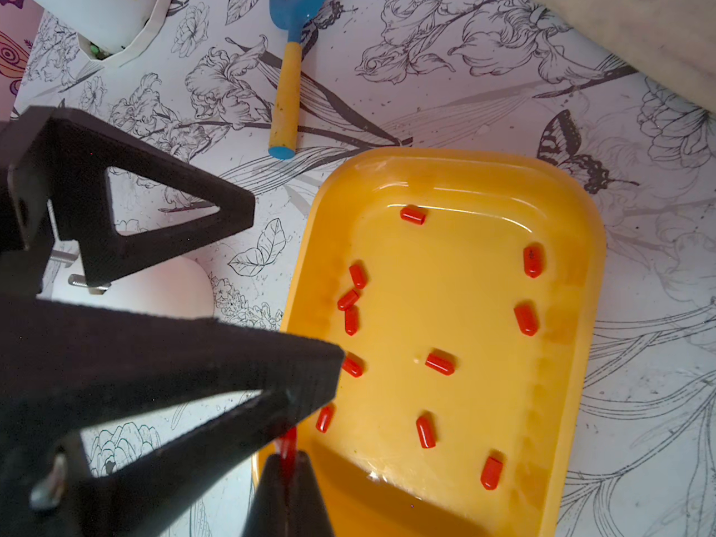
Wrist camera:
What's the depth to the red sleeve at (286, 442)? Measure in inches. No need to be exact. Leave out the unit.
4
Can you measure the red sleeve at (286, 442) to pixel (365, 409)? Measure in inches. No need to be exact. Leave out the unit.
8
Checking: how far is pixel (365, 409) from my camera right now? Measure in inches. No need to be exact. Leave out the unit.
12
